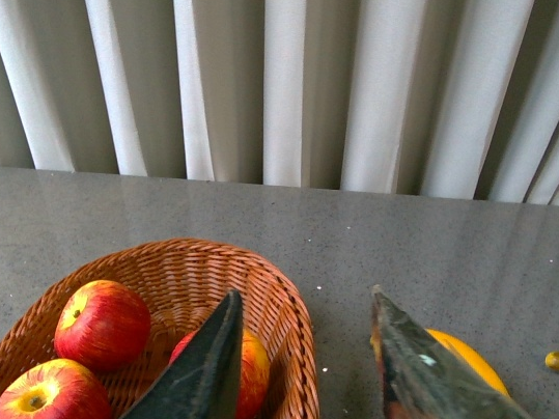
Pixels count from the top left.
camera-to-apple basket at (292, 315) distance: 33.6 centimetres
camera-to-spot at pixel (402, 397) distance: 8.0 centimetres
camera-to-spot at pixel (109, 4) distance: 54.1 centimetres
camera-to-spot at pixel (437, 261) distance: 53.0 centimetres
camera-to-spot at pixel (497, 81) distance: 57.4 centimetres
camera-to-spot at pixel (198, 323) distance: 39.9 centimetres
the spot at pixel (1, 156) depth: 72.9 centimetres
